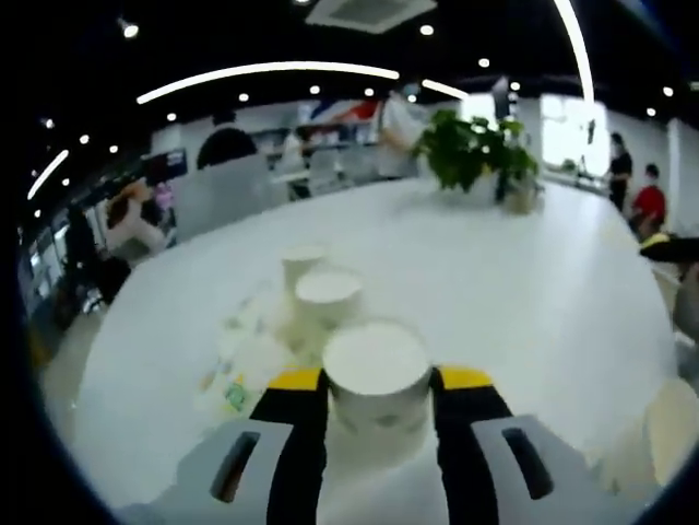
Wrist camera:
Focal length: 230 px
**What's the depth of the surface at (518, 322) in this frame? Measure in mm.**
The depth is 218 mm.

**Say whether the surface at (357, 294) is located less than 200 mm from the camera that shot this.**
Yes.

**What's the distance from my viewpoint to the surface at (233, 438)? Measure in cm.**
I'd estimate 4.9 cm.

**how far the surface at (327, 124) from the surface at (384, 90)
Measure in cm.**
Approximately 191.5 cm.

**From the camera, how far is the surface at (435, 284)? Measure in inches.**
Approximately 11.8 in.

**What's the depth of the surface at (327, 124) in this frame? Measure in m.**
4.578 m, roughly.

